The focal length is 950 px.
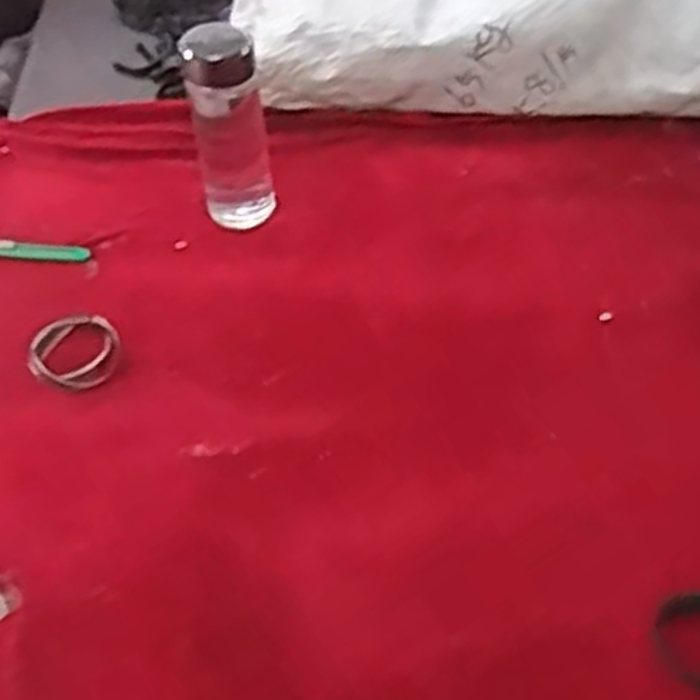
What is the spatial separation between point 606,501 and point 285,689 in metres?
0.277

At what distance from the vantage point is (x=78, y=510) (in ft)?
2.462

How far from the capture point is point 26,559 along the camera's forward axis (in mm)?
727

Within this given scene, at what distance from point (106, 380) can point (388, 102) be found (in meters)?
0.437

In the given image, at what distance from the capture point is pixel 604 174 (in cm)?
98.4

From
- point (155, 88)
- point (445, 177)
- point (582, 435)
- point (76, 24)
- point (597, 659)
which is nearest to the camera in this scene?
point (597, 659)

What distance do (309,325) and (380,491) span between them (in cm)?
19.1

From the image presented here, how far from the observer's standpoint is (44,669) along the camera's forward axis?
2.220 feet

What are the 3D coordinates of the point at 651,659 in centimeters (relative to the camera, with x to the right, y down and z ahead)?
(21.3, 22.0, 64.7)

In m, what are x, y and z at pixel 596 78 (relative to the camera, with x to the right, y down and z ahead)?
(0.269, -0.296, 1.018)

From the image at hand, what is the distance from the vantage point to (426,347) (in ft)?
2.745

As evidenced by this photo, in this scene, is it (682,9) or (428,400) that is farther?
(682,9)

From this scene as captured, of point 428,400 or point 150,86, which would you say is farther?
point 150,86

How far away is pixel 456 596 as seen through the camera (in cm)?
68.3

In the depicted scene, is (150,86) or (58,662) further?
(150,86)

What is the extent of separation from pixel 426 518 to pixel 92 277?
0.403 m

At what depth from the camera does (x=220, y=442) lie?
78.6 cm

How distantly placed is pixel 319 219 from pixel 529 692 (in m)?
0.504

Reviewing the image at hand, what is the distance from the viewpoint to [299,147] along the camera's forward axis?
1.014m

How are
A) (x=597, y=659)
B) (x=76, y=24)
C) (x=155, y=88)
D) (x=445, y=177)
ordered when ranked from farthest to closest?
(x=76, y=24) → (x=155, y=88) → (x=445, y=177) → (x=597, y=659)

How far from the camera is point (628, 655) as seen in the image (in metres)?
0.651

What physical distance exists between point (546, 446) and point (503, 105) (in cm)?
44.4

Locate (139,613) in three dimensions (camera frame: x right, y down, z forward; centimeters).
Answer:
(-15.0, 18.9, 69.9)
